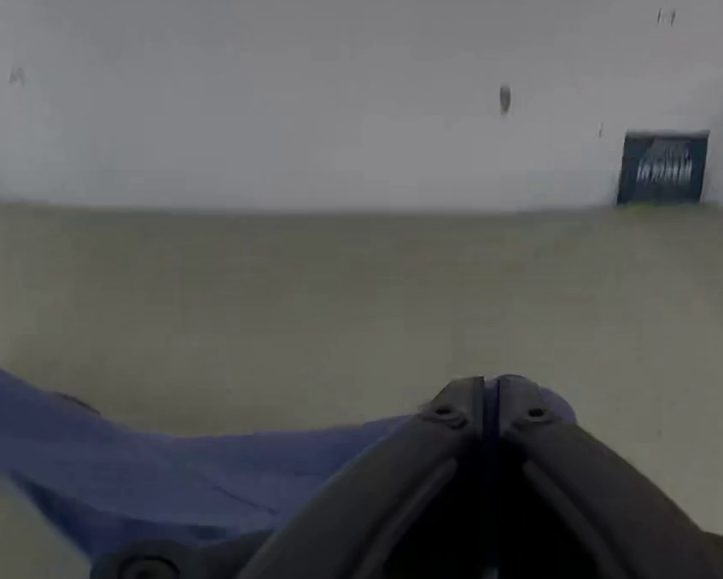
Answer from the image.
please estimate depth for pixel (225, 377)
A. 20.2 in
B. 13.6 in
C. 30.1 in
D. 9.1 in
A.
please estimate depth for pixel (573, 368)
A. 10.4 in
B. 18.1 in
B.
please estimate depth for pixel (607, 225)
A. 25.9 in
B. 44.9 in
A.
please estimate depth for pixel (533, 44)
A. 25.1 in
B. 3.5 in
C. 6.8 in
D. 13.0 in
A.
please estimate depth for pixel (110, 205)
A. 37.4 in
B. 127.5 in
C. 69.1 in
A.
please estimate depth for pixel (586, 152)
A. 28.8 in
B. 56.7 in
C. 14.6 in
A.
